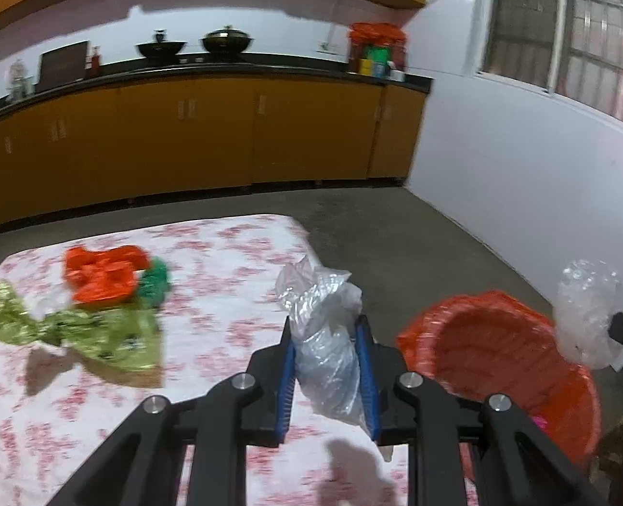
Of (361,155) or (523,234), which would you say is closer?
(523,234)

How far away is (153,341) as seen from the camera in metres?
0.247

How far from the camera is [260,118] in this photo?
1501mm

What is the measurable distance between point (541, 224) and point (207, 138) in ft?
6.000

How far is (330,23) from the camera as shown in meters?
1.730

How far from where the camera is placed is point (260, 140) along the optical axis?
1.578 metres

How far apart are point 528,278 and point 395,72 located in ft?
5.397

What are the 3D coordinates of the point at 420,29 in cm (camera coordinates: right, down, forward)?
(78.7, -167.9, 163.1)

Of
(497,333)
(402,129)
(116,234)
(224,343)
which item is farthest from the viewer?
(402,129)

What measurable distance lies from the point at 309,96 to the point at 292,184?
1.925ft

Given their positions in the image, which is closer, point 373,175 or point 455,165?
point 455,165

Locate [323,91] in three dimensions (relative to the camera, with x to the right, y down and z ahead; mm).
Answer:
(58, -933, 1525)

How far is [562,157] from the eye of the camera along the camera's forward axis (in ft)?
3.250

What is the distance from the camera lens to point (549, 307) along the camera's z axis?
111.8cm

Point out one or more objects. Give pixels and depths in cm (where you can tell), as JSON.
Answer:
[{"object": "small green wrapper", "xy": [156, 280], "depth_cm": 30.3}, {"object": "red plastic bag", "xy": [103, 275], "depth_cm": 24.9}, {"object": "crumpled clear plastic bag", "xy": [324, 324]}, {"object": "green foil wrapper", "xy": [79, 329], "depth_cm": 20.5}]

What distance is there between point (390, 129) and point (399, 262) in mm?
1012

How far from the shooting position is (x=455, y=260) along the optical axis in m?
1.399

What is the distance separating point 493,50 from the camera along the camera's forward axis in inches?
52.34
